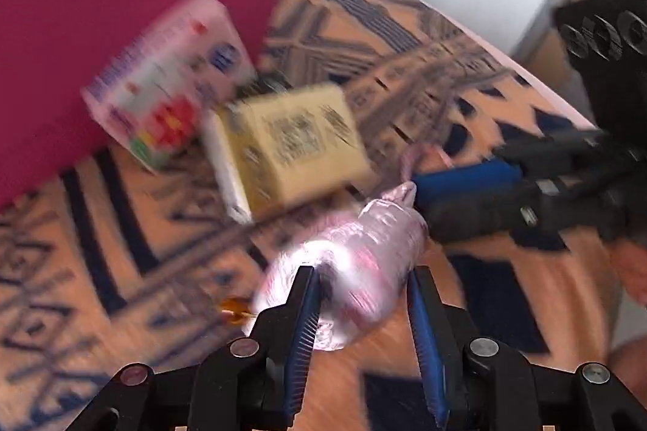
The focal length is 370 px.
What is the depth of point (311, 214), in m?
0.188
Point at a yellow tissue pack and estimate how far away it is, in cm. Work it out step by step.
Location: (297, 143)
Edge pixels: (265, 94), (303, 200)
Size in the image = √((303 - 265)² + (200 - 94)²) = 113 px
True size ≈ 5.3 cm
Distance from the camera = focal length × true size / size in the image = 370 × 5.3 / 113 = 17.4 cm
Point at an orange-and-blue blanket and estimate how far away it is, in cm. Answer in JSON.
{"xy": [58, 301], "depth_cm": 11.1}
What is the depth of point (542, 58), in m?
1.313
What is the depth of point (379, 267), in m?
0.116
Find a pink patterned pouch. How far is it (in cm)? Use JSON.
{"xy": [356, 271], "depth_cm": 11.4}
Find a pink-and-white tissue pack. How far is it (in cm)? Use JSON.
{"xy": [168, 82], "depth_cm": 14.0}
